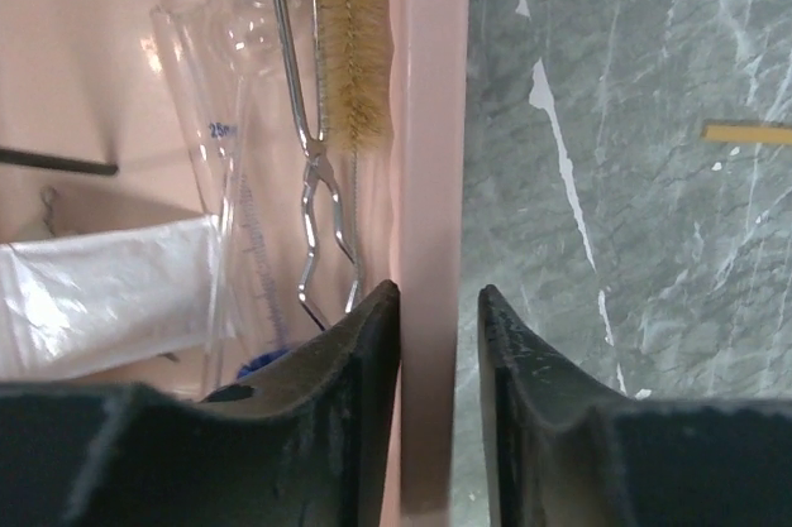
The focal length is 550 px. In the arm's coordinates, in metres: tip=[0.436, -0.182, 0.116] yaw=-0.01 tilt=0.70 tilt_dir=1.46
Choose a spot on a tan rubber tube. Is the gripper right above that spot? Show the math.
Tan rubber tube: at (742, 134)
Where the gripper would land: (440, 291)
Offset right in the image ~ 0.141 m
Offset up in the image ~ 0.041 m
Image right, in the arm's axes = (cos(yaw), sin(yaw)) = (cos(-0.01), sin(-0.01)) = (1.000, -0.010)
Image up, in the arm's axes = (-sin(yaw), cos(yaw)) = (0.010, 1.000)
Move = offset right * image right + offset up * image up = 0.141 * (1.000, -0.010) + 0.041 * (0.010, 1.000) = (0.141, 0.040) m
New position = tip + move = (0.436, -0.182) + (0.141, 0.040) = (0.577, -0.142) m
Length of the move = sqrt(0.141**2 + 0.040**2) = 0.147 m
Lined up (within 0.02 m)? 0.147 >= 0.02, so no
